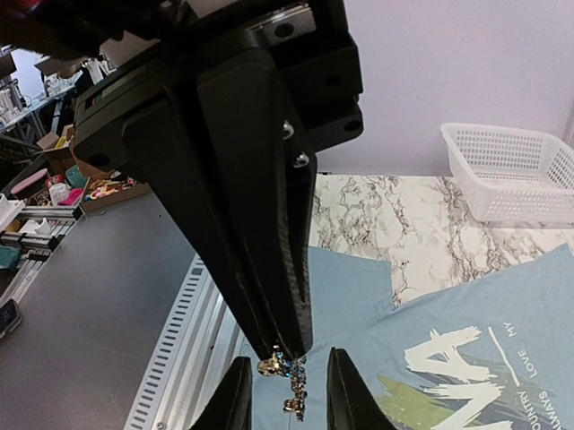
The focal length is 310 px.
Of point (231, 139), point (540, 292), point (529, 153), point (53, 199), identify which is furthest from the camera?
point (53, 199)

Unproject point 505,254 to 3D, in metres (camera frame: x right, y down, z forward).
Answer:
(0.390, 0.073, 0.432)

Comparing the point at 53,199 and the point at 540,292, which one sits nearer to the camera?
the point at 540,292

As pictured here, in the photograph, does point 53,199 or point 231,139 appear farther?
point 53,199

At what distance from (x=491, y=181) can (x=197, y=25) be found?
0.72m

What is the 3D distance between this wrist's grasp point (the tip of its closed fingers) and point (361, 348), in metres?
0.31

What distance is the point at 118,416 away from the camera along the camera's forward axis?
1.004ft

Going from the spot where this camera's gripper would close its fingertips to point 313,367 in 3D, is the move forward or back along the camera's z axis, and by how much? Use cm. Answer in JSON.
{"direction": "forward", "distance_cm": 25.4}

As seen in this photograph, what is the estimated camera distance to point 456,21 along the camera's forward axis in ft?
1.53

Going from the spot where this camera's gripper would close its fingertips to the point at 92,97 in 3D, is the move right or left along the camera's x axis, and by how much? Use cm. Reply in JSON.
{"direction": "left", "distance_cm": 6.6}

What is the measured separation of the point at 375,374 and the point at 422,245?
0.789 ft

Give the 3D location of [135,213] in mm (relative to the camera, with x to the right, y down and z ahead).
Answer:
(-320, 3, 641)

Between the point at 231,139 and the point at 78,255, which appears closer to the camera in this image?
the point at 231,139

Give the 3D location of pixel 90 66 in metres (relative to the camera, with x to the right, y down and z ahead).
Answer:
(-0.755, -0.582, 0.980)

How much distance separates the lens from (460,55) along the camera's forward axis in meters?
0.51

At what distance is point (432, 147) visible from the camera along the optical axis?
65.9 centimetres

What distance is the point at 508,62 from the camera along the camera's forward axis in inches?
19.17

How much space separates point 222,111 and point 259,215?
1.07 inches

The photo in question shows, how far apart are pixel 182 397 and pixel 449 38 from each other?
2.522ft

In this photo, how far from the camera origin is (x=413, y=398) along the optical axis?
0.29 metres

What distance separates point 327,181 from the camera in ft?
2.13

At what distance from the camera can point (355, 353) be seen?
354mm

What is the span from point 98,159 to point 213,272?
58 millimetres

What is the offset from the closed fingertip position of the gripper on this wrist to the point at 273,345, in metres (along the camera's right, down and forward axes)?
(-0.003, -0.017, -0.017)

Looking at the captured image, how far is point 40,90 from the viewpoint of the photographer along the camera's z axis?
2.63 m

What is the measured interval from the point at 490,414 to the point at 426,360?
0.11 m

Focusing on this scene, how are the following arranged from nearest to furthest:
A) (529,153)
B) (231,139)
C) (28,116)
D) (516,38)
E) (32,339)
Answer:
(231,139)
(32,339)
(516,38)
(529,153)
(28,116)
